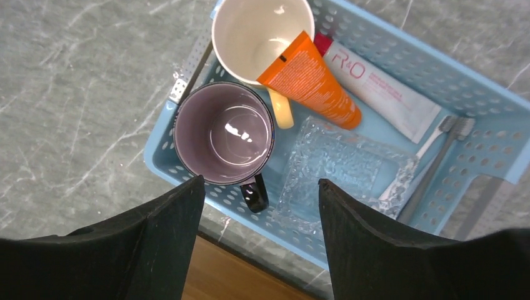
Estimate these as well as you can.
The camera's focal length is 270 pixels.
white tube (x, y)	(381, 94)
pixel of the blue basket	(437, 60)
depth to the cream mug	22.2 cm.
purple mug (x, y)	(223, 132)
